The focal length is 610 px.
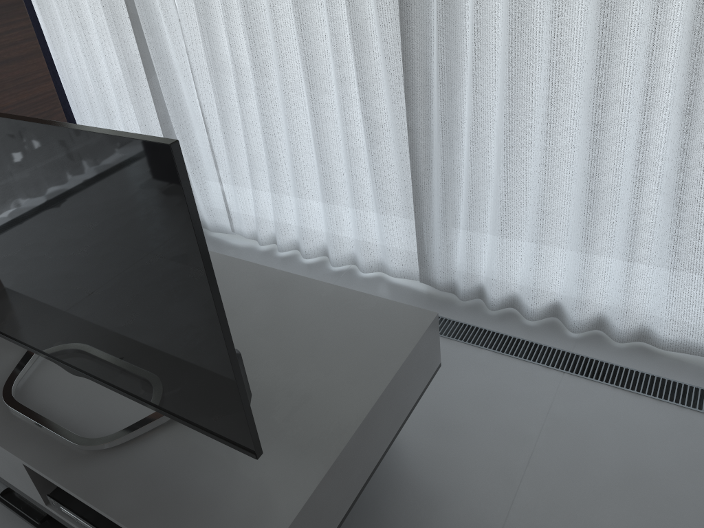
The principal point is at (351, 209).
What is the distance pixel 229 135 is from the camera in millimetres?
2807

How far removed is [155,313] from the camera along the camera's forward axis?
1.18 meters

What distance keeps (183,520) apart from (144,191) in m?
0.70

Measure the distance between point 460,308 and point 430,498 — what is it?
880 millimetres

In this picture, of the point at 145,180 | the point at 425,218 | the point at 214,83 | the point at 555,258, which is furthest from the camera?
the point at 214,83

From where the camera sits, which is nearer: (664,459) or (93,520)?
(93,520)

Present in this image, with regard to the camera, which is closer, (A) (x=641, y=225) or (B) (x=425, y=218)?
(A) (x=641, y=225)

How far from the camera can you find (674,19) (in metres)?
1.68

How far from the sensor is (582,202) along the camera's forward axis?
2.02m

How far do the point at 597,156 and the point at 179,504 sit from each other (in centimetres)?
152

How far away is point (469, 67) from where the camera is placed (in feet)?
6.75

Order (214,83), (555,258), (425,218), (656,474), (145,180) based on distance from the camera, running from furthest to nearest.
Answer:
(214,83), (425,218), (555,258), (656,474), (145,180)

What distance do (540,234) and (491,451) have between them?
0.76 m

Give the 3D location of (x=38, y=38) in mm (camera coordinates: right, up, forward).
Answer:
(-1599, 877, 3101)

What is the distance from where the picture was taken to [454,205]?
2.34 m

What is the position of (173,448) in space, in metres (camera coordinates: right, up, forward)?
(-0.41, -0.55, 1.40)

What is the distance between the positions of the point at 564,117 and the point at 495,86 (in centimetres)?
25

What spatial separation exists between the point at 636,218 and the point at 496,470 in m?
0.91

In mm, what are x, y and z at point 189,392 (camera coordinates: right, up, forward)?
(-338, -380, 1264)

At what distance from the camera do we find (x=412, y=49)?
82.9 inches

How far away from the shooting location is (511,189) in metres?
2.15

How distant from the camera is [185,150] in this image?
3.02 m

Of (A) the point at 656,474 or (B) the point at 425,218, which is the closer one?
(A) the point at 656,474
